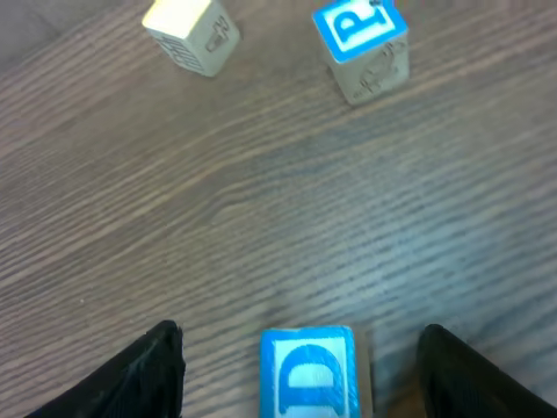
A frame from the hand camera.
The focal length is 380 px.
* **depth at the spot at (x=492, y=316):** 12.5 cm
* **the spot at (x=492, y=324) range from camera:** 12.4 cm
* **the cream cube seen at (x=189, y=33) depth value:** 17.8 cm
